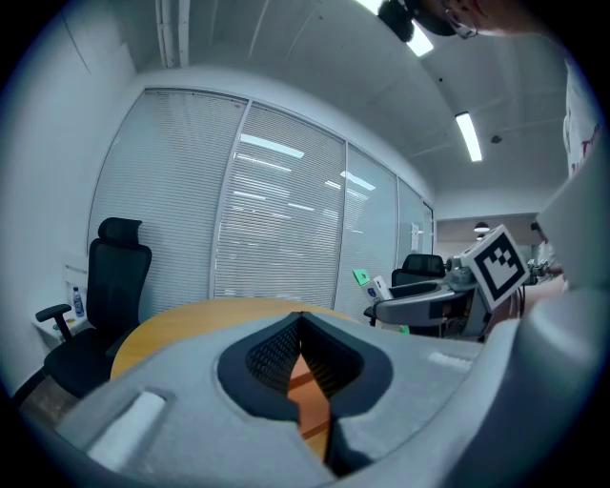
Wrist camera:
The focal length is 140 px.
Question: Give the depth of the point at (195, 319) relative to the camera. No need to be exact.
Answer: The camera is 20 in from the point at (195, 319).

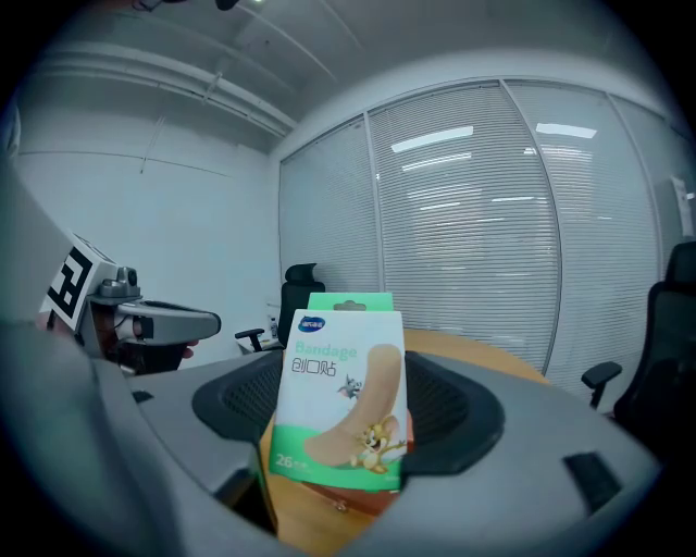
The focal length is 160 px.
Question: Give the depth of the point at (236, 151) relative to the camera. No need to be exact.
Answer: The camera is 56 in from the point at (236, 151).

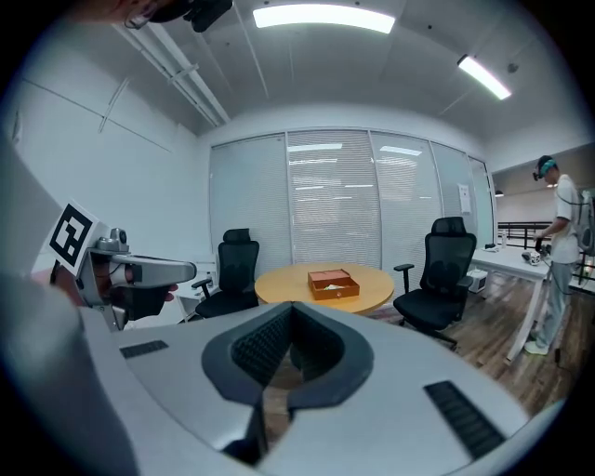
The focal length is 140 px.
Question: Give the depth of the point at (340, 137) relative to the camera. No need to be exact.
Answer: The camera is 61 in from the point at (340, 137).

